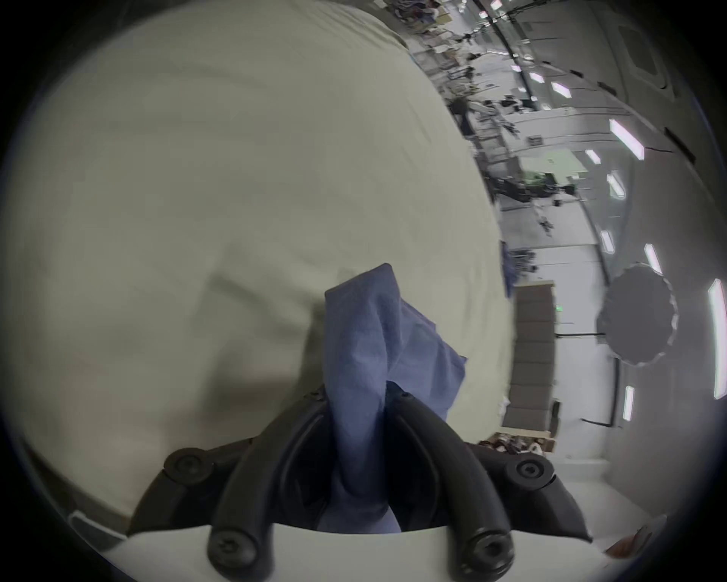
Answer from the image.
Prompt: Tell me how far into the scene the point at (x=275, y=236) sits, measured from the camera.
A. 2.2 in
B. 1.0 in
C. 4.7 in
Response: C

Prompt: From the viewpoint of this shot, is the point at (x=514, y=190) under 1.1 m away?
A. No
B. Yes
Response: A

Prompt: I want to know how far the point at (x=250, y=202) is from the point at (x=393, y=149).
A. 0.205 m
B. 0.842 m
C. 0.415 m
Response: A

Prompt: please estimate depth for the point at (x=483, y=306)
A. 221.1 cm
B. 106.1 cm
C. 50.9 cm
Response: C

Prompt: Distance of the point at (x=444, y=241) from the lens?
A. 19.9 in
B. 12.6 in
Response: B

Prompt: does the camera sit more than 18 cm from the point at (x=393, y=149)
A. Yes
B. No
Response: A

